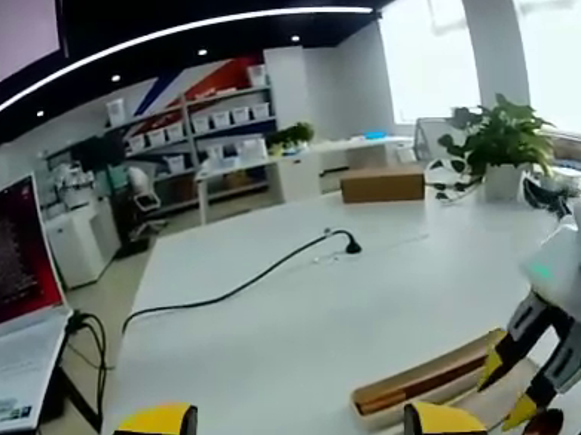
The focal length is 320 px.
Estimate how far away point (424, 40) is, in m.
3.114
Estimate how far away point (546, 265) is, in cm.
17.6
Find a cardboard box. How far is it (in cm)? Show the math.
Location: (397, 181)
Opposite edges: (340, 186), (424, 181)
Apparent span = √((424 − 340)² + (186 − 181)²) = 84 px
Real span ≈ 29.4 cm
Distance = focal length × real span / apparent span = 320 × 29.4 / 84 = 112.0 cm
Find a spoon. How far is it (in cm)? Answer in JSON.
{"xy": [541, 429], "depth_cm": 23.3}
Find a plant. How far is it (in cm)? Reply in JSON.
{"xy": [297, 134], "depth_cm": 337.6}
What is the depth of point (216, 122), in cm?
495.8
